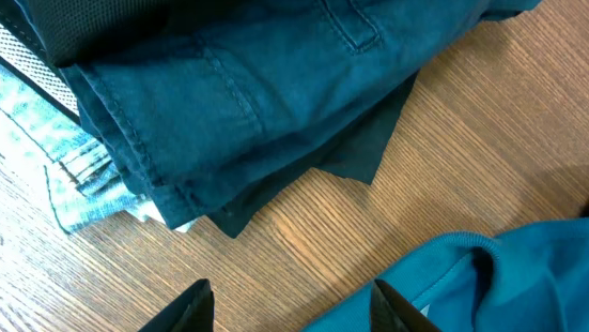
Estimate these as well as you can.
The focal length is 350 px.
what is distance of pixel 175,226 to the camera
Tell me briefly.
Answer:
128 millimeters, roughly.
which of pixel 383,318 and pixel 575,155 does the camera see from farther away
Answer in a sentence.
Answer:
Pixel 575,155 is more distant.
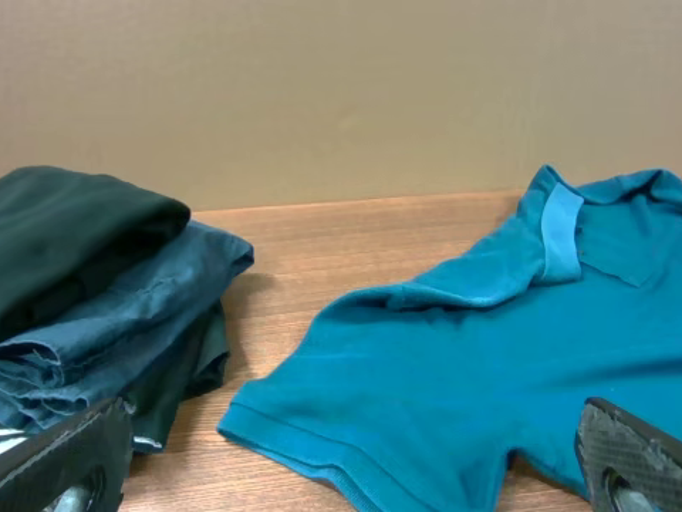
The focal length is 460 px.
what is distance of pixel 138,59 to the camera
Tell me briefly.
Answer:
518 millimeters, roughly.
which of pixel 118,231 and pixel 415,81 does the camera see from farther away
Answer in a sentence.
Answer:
Pixel 415,81 is more distant.
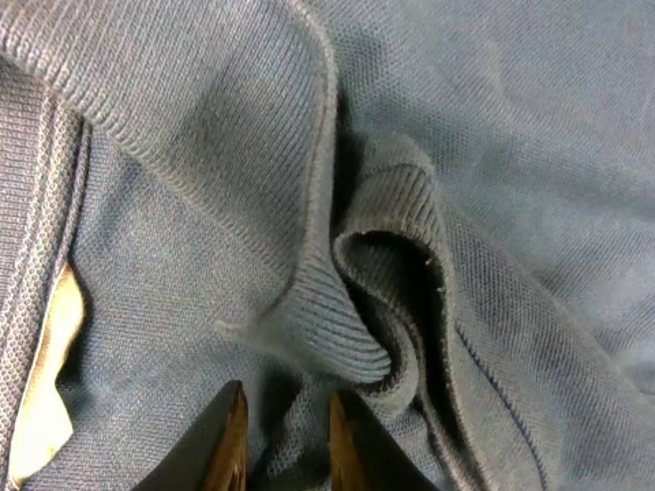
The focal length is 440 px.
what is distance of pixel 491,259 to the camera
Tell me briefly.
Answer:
126 millimeters, roughly.
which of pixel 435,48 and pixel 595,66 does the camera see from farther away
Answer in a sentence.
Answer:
Pixel 595,66 is more distant.
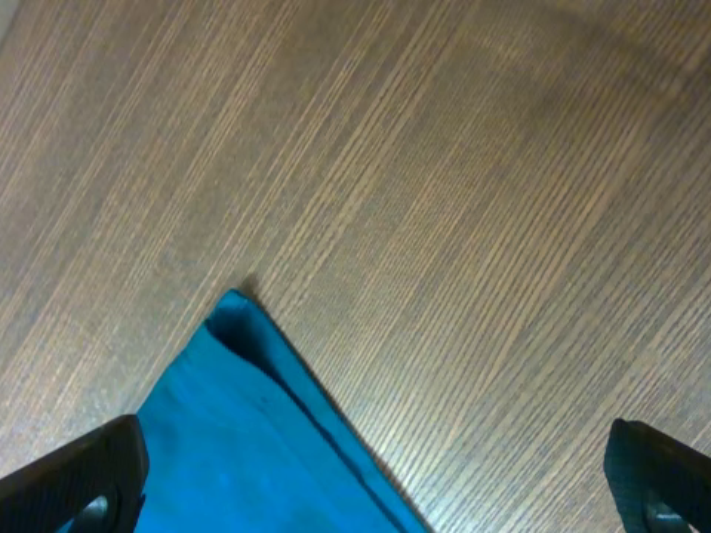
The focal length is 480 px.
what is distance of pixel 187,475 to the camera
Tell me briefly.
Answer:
275 millimeters, roughly.
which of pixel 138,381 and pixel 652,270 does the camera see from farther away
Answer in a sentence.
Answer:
Pixel 138,381 is more distant.
